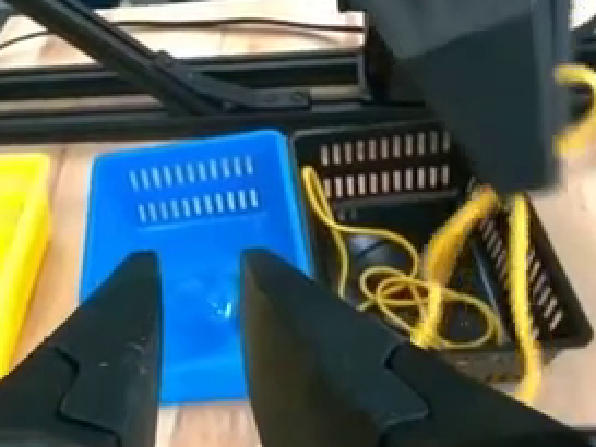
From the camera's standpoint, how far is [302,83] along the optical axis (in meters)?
0.519

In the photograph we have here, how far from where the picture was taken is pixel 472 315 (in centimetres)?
39.9

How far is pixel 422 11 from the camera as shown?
152 millimetres

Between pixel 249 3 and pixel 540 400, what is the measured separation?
39.8 centimetres

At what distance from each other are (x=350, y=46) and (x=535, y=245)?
0.226 m

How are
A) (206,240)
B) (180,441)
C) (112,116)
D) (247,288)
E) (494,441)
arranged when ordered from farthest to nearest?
(112,116)
(206,240)
(180,441)
(247,288)
(494,441)

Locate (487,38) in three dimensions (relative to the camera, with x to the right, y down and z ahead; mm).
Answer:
(36, -37, 147)

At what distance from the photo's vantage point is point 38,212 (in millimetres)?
400

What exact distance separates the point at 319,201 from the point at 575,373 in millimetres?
154

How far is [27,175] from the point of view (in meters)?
0.420

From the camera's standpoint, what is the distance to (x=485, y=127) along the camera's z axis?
0.154 meters

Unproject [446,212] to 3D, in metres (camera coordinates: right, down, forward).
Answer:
(0.084, -0.008, 0.446)

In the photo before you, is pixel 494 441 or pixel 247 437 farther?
pixel 247 437

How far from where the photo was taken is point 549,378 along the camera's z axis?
375mm

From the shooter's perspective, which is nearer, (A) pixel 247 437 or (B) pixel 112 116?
(A) pixel 247 437

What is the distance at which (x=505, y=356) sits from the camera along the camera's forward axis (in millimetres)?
346

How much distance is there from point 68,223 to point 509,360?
27.3cm

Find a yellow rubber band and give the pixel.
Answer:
(579, 107)
